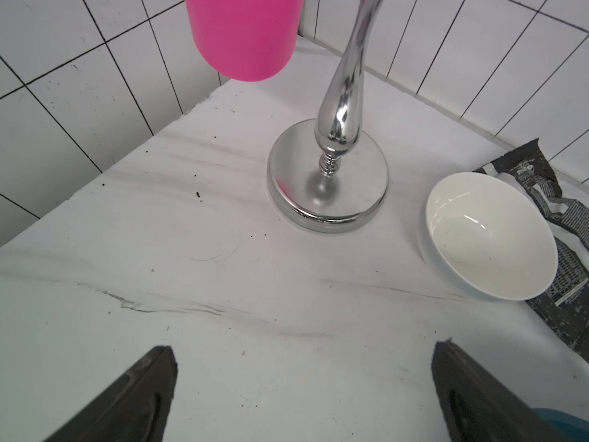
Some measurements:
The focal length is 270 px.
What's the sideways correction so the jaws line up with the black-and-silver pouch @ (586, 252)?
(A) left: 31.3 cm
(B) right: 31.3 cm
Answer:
B
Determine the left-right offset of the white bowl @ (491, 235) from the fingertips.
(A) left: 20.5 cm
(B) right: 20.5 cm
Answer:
B
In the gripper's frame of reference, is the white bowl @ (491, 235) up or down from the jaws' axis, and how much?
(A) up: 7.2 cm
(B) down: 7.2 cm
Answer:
B
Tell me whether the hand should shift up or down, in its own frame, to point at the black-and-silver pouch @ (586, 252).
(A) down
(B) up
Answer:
A
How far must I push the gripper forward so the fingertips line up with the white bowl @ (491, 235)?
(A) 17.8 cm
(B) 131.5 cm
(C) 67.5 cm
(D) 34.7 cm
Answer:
A
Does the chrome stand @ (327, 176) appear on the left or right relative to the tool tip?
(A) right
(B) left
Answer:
A
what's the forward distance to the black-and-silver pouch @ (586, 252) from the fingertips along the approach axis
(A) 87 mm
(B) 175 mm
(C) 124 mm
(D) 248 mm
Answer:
B
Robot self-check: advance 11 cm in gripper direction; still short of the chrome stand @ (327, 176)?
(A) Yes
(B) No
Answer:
A
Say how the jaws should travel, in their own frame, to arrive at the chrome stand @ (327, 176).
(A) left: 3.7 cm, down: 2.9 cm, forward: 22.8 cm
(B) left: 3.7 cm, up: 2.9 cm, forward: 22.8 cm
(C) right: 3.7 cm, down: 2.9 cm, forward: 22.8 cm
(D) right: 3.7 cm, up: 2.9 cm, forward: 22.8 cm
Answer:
C
